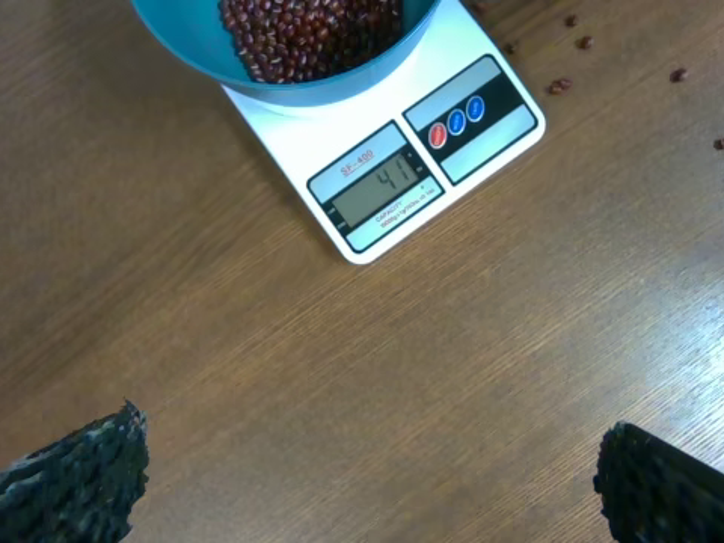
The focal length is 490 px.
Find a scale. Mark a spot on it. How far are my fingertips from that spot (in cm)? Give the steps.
Where the fingertips would meet: pixel (375, 446), depth ≈ 9.5 cm
Scale: pixel (385, 153), depth ≈ 30.2 cm
Forward = object depth - fingertip depth = 30.2 - 9.5 = 20.7 cm
Right of the fingertips ≈ 0.4 cm
Down from the fingertips ≈ -10.7 cm
Straight-line distance = sqrt(forward^2 + right^2 + down^2) = sqrt(20.7^2 + 0.4^2 + (-10.7)^2) = 23.3 cm
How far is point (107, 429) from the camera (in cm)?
8.3
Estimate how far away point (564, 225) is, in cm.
31.5
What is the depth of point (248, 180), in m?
0.325
